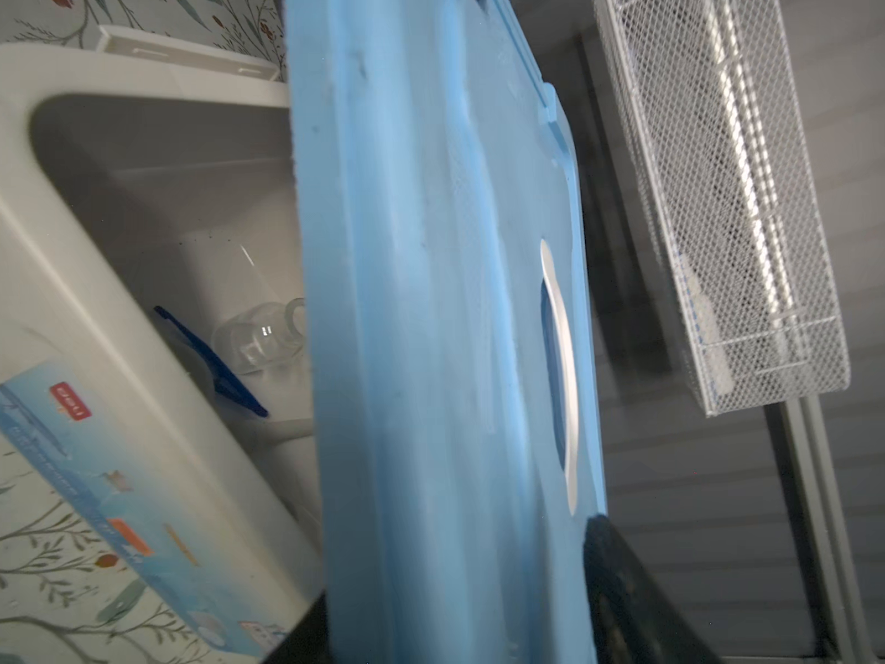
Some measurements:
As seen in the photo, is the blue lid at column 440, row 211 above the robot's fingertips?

yes

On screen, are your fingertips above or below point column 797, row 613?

above

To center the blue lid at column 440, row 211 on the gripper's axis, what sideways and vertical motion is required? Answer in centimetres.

left 1; up 7

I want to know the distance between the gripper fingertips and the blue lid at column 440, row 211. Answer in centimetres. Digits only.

7

